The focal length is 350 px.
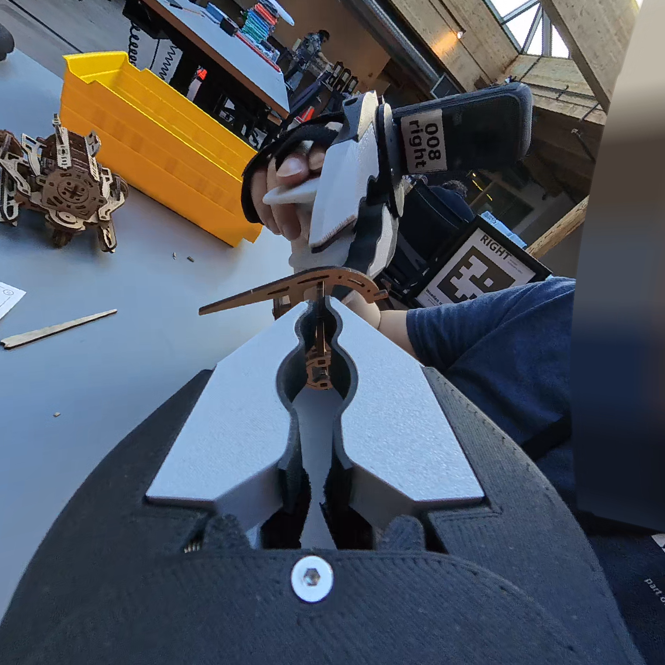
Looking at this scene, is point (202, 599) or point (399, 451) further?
point (399, 451)

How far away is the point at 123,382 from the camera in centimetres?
29.2

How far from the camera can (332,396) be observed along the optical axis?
47.9 cm

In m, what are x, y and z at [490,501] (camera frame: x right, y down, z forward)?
(0.029, 0.031, 0.065)

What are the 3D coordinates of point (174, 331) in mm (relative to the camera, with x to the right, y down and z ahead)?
(-168, -1, 368)

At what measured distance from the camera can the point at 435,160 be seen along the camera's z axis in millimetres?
253

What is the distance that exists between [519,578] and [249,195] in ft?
0.835

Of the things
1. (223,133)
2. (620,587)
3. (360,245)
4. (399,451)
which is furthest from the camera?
(223,133)

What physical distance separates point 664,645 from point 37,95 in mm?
894

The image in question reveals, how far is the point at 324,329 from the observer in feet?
0.433

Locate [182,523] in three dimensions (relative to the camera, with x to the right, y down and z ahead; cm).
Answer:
(-2.6, 3.3, 6.0)

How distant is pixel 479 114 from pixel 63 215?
36.5 cm

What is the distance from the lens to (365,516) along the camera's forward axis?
0.242ft

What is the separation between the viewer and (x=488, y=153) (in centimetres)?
23.3

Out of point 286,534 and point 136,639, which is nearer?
point 136,639

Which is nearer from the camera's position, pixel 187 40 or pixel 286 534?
pixel 286 534

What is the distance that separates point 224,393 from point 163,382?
266 millimetres

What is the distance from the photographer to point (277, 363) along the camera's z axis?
9.7 cm

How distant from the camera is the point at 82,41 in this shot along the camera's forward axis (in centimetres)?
285.7

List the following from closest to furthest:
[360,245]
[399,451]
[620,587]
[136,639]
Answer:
[136,639]
[399,451]
[360,245]
[620,587]

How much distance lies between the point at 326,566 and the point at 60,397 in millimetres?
283

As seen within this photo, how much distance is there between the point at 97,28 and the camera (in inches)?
131.38

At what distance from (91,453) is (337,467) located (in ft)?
0.806
